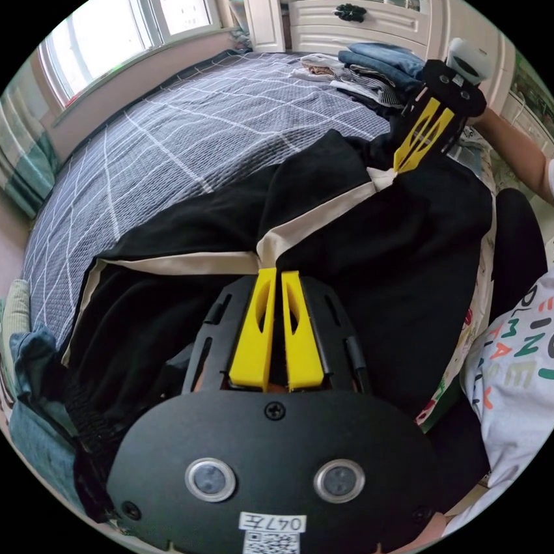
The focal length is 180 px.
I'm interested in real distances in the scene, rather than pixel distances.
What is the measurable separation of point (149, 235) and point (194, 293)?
12.0 cm

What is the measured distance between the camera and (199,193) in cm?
29.7

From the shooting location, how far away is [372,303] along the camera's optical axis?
202 millimetres

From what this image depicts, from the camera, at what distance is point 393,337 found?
0.613ft

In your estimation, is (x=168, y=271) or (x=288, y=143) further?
(x=288, y=143)

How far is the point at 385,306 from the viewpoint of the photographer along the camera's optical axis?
0.657 ft

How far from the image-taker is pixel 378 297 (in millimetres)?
204

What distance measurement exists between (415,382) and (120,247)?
1.455 ft

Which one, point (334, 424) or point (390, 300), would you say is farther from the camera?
point (390, 300)

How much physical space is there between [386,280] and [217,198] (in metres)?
0.265

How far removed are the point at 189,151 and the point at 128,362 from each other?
462 mm

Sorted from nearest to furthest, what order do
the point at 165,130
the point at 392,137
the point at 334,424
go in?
the point at 334,424 → the point at 392,137 → the point at 165,130

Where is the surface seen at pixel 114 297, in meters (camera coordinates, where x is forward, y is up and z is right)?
(0.205, -0.033, -0.237)

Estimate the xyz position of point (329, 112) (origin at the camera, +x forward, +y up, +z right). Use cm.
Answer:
(39.2, 48.3, 15.6)

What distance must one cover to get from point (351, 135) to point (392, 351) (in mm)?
468

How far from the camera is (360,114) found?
38.4 centimetres

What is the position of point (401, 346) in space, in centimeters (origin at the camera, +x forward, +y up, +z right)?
(18.1, -8.4, 14.8)

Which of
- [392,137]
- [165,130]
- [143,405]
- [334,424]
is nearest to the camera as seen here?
[334,424]

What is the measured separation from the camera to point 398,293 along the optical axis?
0.204 m

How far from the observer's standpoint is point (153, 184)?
325 millimetres

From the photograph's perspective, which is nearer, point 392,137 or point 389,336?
point 389,336

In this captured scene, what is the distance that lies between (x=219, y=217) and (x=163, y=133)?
550 mm

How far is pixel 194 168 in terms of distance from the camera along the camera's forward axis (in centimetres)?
32.9
